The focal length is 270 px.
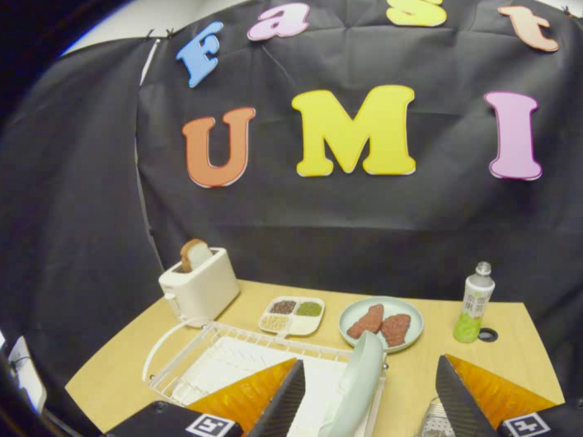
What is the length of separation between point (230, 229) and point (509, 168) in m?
0.945

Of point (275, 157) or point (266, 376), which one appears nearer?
point (266, 376)

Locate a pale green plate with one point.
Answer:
(354,390)

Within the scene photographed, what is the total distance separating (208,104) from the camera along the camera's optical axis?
858 millimetres

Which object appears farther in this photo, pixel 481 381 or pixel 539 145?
pixel 539 145

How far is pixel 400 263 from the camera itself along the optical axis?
767 millimetres

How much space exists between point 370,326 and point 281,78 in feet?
2.823

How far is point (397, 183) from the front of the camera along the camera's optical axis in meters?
0.703

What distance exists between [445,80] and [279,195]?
2.125 ft

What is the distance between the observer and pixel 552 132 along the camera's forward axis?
0.436m

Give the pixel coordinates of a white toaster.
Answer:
(199,284)

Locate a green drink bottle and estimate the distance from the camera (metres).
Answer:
(474, 303), 0.410 metres

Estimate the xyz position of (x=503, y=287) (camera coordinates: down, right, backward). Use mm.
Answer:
(244, 676, -631)

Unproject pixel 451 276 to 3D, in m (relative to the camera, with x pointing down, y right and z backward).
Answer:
(0.204, 0.496, -0.706)

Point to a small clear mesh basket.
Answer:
(437, 431)

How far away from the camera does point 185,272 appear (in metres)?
0.692

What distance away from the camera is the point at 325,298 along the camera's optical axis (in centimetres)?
73.6

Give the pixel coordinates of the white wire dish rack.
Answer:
(225, 357)

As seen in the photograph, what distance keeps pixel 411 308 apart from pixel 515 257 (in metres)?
0.408

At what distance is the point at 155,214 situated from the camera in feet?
3.602

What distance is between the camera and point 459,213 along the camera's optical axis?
0.646 meters

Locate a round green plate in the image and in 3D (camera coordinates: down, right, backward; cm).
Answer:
(382, 322), at (28.8, 20.9, -56.6)

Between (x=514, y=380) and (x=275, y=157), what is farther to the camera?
(x=275, y=157)
